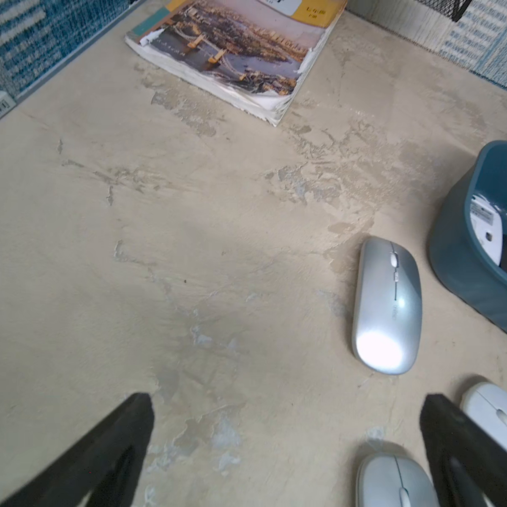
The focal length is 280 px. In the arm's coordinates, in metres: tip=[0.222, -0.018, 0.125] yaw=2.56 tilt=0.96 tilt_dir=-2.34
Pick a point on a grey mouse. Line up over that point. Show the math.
Grey mouse: at (386, 330)
Spot straight below the gripper: (248, 404)
Error right in the picture ~ 0.097 m
Error up in the picture ~ 0.046 m
Picture right, in the arm's axes = (cos(yaw), sin(yaw)) = (cos(2.56), sin(2.56)) = (-0.836, 0.549)
Picture up, in the arm's axes = (-sin(yaw), cos(yaw)) = (-0.549, -0.836)
Move = error right * picture right + error up * picture up = 0.097 * (-0.836, 0.549) + 0.046 * (-0.549, -0.836) = (-0.106, 0.015) m
New position = tip + move = (0.222, -0.018) + (-0.106, 0.015) = (0.116, -0.003) m
Distance to move = sqrt((-0.106)**2 + 0.015**2) = 0.107 m
Lined up to begin with (within 0.02 m)? 0.107 >= 0.02, so no
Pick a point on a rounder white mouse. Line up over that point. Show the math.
Rounder white mouse: at (491, 405)
Spot straight below the gripper: (248, 404)
Error right in the picture ~ 0.186 m
Error up in the picture ~ -0.002 m
Picture right, in the arm's axes = (cos(yaw), sin(yaw)) = (cos(2.56), sin(2.56)) = (-0.836, 0.549)
Picture up, in the arm's axes = (-sin(yaw), cos(yaw)) = (-0.549, -0.836)
Move = error right * picture right + error up * picture up = 0.186 * (-0.836, 0.549) + (-0.002) * (-0.549, -0.836) = (-0.154, 0.104) m
New position = tip + move = (0.222, -0.018) + (-0.154, 0.104) = (0.068, 0.086) m
Distance to move = sqrt((-0.154)**2 + 0.104**2) = 0.186 m
Lined up to begin with (within 0.02 m)? 0.186 >= 0.02, so no
